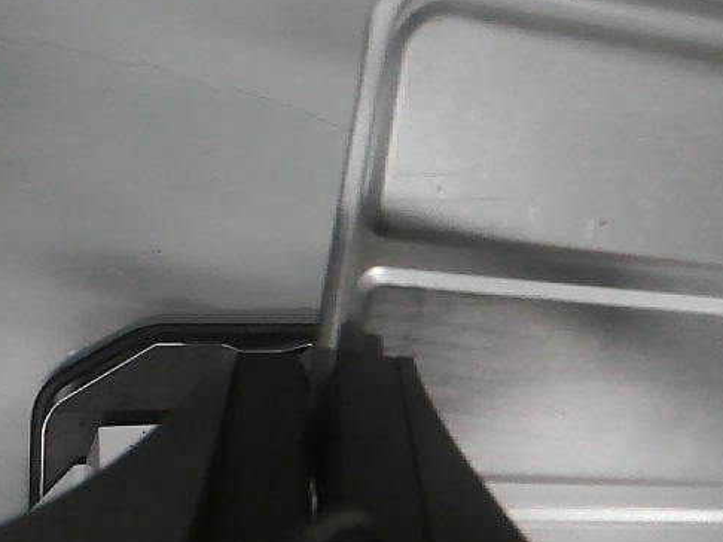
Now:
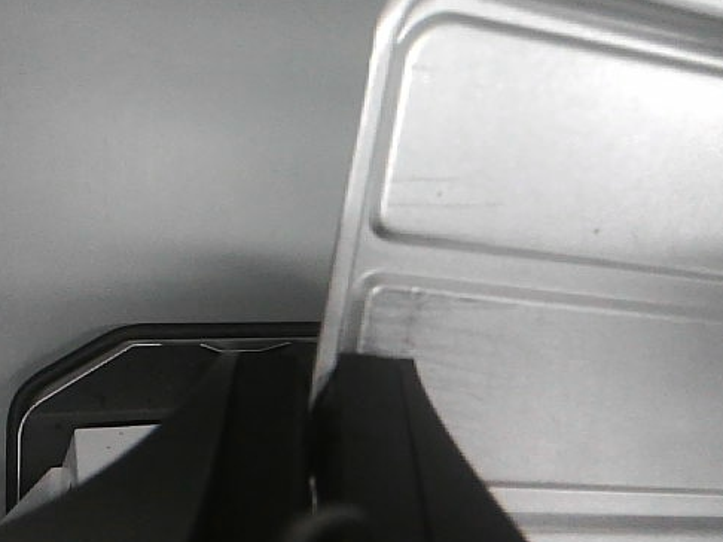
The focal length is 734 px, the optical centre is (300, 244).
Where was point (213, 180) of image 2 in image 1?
[236, 182]
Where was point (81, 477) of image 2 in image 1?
hidden
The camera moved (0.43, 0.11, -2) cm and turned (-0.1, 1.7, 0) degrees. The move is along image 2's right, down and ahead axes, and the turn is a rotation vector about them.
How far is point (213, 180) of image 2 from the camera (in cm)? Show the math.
Match in image 1: (236, 182)
Lens distortion: small
With the camera's turn undone = (236, 182) rotated by (0.1, -1.7, 0) degrees = (214, 181)
Parallax in x = 214 - 213 = 1 px, too small to triangulate
Depth ≈ 93.7 cm
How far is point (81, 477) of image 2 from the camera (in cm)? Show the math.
Match in image 1: hidden, so can't triangulate
Depth ≈ 77.7 cm
